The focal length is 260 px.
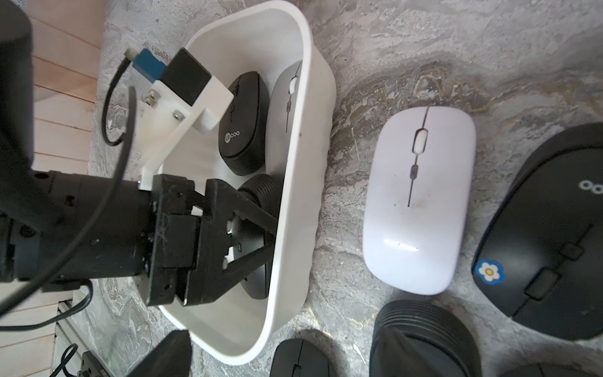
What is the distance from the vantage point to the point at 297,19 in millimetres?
174

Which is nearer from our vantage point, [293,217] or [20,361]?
[293,217]

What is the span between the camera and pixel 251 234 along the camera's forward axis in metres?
0.21

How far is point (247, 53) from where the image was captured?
0.25 m

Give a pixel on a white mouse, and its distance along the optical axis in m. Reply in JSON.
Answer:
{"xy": [418, 198], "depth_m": 0.161}

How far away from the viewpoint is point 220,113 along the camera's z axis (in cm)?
17.3

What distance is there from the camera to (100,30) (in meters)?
0.57

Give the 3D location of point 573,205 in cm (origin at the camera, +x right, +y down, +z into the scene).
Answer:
(12.0, 0.7, 12.3)

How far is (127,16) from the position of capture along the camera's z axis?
0.49 meters

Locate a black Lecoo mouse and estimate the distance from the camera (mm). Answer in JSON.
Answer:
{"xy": [244, 125], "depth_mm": 240}

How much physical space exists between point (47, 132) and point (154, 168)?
23.08 inches

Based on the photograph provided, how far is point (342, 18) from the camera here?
0.23m

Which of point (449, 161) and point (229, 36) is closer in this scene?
point (449, 161)

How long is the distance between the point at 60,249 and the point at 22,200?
28 mm

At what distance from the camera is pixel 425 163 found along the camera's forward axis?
6.37 inches

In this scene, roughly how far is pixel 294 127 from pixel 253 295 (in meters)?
0.14

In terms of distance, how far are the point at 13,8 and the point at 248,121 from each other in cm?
16.5

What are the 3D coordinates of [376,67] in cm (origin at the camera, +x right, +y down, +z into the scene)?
(5.8, -8.8, 21.0)

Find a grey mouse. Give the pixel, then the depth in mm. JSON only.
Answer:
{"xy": [285, 109], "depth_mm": 222}

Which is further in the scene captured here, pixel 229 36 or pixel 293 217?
pixel 229 36
